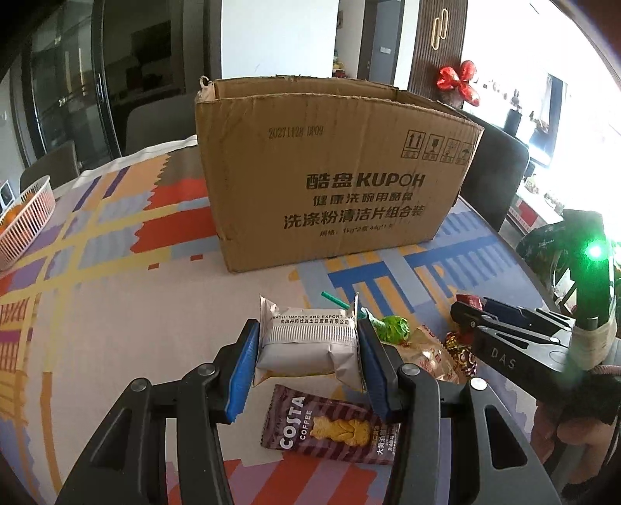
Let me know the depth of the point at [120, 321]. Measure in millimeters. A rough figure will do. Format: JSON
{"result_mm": 165}

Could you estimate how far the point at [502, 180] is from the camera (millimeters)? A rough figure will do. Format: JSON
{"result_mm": 474}

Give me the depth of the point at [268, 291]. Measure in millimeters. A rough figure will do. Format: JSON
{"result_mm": 202}

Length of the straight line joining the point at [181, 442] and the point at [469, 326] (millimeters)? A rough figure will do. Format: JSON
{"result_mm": 191}

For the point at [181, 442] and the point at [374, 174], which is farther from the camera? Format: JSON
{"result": "point at [374, 174]"}

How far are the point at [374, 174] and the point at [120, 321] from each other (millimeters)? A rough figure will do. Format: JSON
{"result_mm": 252}

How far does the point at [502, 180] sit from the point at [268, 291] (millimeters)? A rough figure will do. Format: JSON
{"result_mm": 692}

